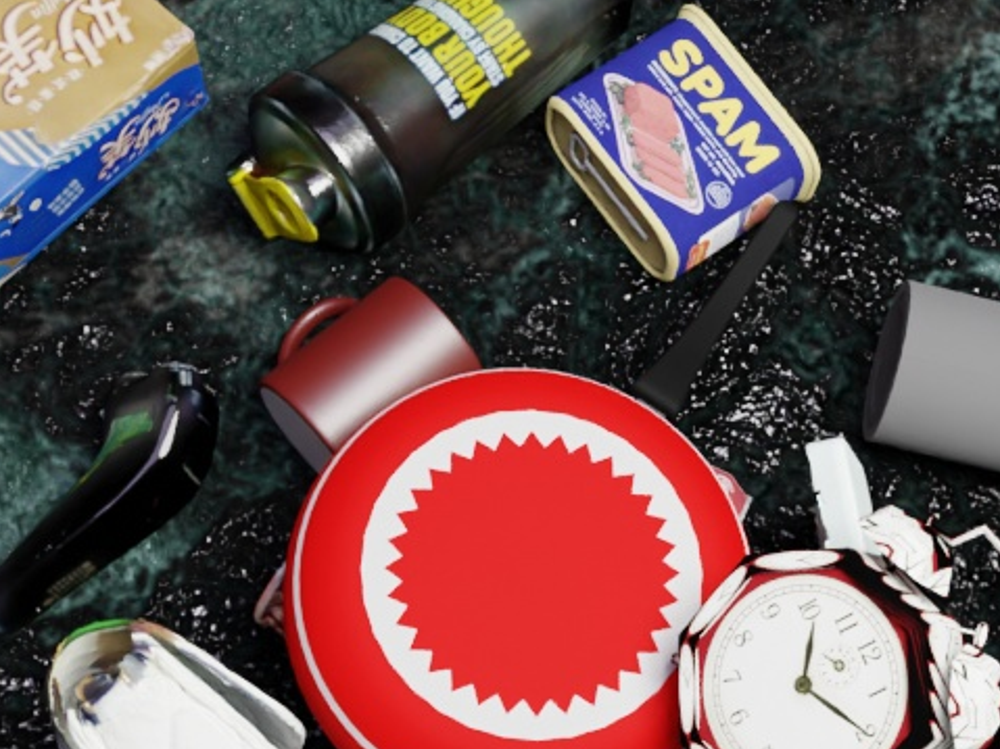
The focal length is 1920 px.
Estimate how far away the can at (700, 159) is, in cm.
98.2
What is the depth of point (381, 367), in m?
0.89
